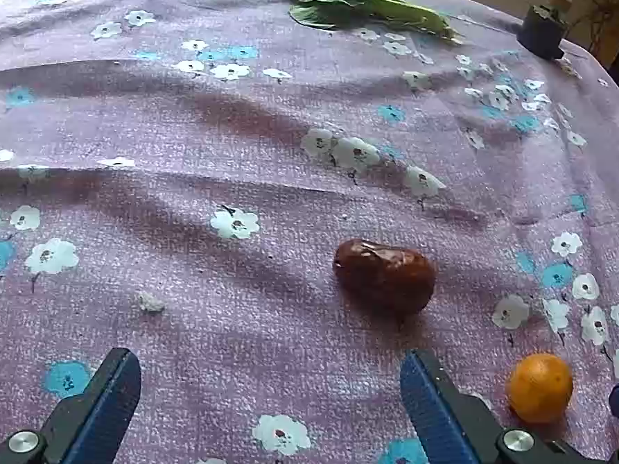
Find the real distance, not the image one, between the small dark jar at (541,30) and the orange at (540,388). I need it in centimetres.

~48.1 cm

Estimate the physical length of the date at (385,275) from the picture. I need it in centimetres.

~4.6 cm

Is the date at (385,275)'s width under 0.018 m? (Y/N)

N

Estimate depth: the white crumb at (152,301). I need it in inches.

~7.1 in

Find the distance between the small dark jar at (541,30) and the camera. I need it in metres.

~0.417 m

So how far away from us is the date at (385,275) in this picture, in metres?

~0.178 m

